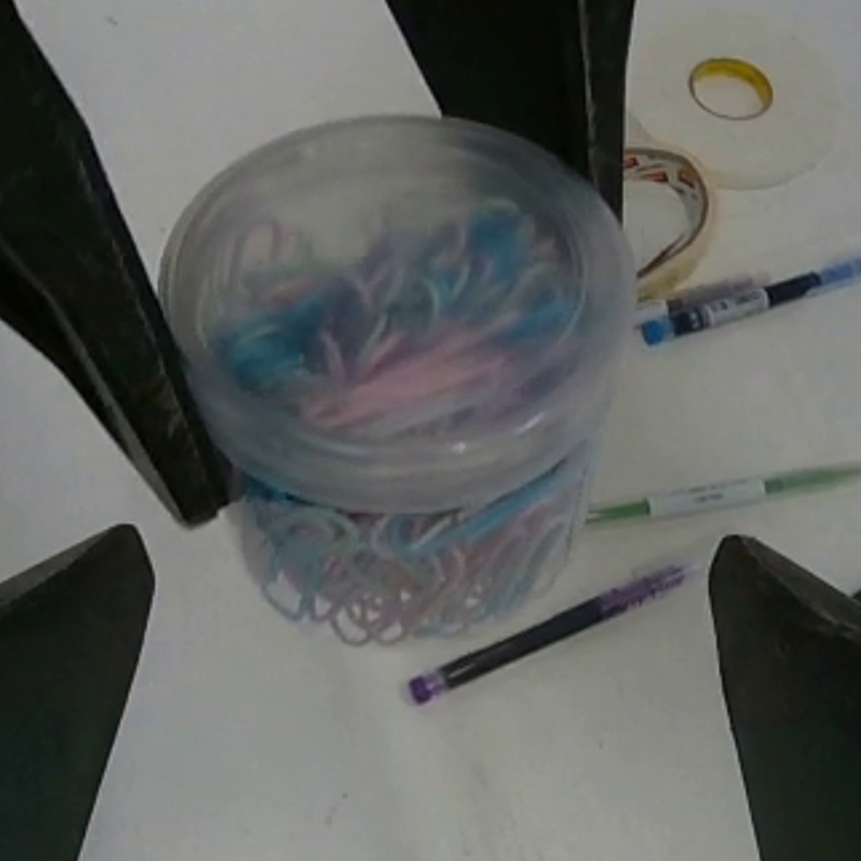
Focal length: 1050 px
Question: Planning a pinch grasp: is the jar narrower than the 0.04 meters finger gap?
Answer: No.

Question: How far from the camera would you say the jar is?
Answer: 0.136 meters.

